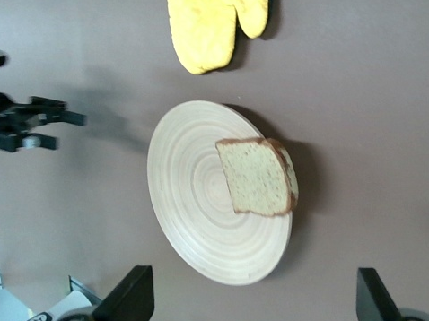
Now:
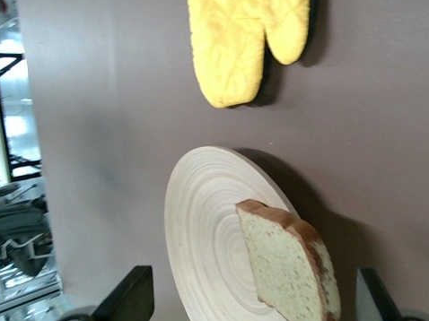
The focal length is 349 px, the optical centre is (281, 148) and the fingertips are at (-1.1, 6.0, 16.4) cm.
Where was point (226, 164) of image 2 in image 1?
[206, 113]
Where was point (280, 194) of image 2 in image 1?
[252, 126]
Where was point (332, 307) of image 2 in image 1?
[293, 189]
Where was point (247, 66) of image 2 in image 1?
[223, 40]
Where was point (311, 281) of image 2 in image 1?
[280, 173]
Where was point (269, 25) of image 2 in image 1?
[240, 10]
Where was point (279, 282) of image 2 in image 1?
[254, 187]
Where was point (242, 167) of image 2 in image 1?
[220, 112]
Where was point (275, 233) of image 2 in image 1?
[252, 150]
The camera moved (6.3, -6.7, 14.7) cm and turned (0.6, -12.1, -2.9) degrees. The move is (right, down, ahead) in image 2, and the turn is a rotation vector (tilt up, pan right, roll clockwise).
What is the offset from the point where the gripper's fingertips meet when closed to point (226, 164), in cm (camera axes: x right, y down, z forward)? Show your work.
Same point in image 1: (206, 113)
Lens distortion: small
Corrected for the turn = (206, 113) rotated by (-0.6, 12.1, 2.9) degrees = (283, 116)
Disparity in x = 283 - 226 = 57 px
Pixels from centre = 283 - 281 = 2 px
Depth = (focal length × move right - pixels from centre × move ahead) / disparity = (349 × 6.3 - 2 × 14.7) / 57 = (2198.7 - 29.4) / 57 = 2169.3 / 57 = 38.1 cm
Right of the camera = (x - centre x) × depth / focal length = (226 - 281) × 38.1 / 349 = -6.0 cm
Down from the camera = (y - centre y) × depth / focal length = (164 - 148) × 38.1 / 349 = 1.7 cm
Offset = (right, down, depth) - fingertips = (-6.0, 1.7, 38.1) - (-1.1, 6.0, 16.4) = (-4.9, -4.3, 21.7) cm
Would the fingertips close on that exact spot? no
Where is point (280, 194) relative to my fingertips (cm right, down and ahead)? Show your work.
Same point in image 1: (252, 126)
Lens distortion: small
Corrected for the turn = (252, 126) rotated by (-0.6, 12.1, 2.9) degrees = (327, 130)
Disparity in y = 130 - 194 = -64 px
Pixels from centre = 130 - 148 = -18 px
Depth = (focal length × move down - pixels from centre × move ahead) / disparity = (349 × (-6.7) - (-18) × 14.7) / (-64) = (-2338.3 - (-264.6)) / (-64) = -2073.7 / (-64) = 32.4 cm
Right of the camera = (x - centre x) × depth / focal length = (280 - 281) × 32.4 / 349 = -0.1 cm
Down from the camera = (y - centre y) × depth / focal length = (194 - 148) × 32.4 / 349 = 4.3 cm
Offset = (right, down, depth) - fingertips = (-0.1, 4.3, 32.4) - (-1.1, 6.0, 16.4) = (1.0, -1.7, 16.0) cm
Would the fingertips close on that exact spot? no
